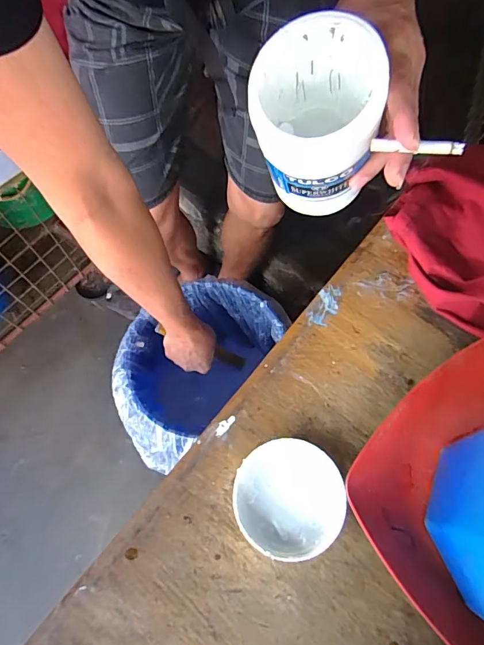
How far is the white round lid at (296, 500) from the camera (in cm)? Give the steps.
Opposite edges: (289, 438), (289, 562)
True size ≈ 10.6 cm
Apparent size = 562 - 438 = 124 px
Focal length ≈ 410 px
Depth = focal length * true size / apparent size = 410 * 10.6 / 124 = 35.0 cm
